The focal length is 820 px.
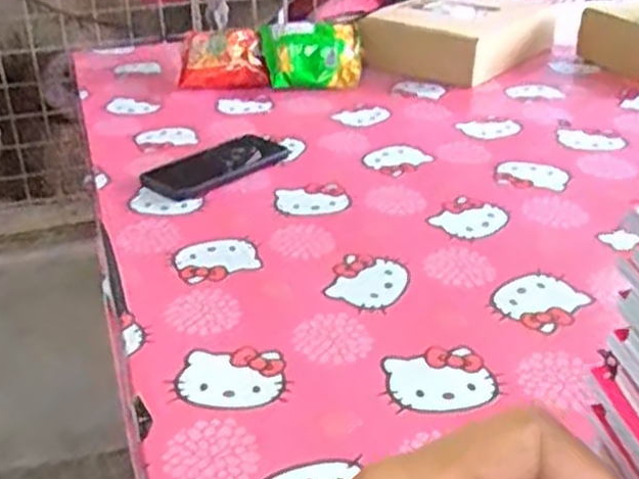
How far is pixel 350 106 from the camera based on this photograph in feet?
3.710

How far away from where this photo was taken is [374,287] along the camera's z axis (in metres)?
0.711

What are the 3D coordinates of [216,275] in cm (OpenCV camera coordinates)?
(-9.4, 3.3, 73.9)

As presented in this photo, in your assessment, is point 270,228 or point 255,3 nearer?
point 270,228

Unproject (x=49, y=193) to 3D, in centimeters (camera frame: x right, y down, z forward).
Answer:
(-51.4, -8.7, 155.8)

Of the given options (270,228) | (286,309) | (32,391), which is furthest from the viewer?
(32,391)

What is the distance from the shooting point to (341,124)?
1065mm

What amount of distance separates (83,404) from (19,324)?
0.732ft

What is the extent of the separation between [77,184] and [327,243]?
918mm

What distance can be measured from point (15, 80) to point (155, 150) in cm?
57.7

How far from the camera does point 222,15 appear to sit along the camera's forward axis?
148.7cm

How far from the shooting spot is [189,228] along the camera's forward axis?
0.827 metres

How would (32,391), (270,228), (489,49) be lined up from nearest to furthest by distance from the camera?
(270,228)
(489,49)
(32,391)

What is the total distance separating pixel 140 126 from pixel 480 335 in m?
0.604

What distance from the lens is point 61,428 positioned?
1.695 metres

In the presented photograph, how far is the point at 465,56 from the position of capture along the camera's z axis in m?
1.186

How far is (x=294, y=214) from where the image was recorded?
2.792ft

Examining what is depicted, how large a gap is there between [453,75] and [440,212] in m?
0.418

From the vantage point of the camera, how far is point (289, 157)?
3.193 ft

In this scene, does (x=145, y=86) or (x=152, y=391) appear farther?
(x=145, y=86)

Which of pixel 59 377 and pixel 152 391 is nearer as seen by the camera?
pixel 152 391

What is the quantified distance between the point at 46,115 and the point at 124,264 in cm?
84.8

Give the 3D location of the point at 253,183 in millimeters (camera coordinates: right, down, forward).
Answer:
(-74, -63, 916)
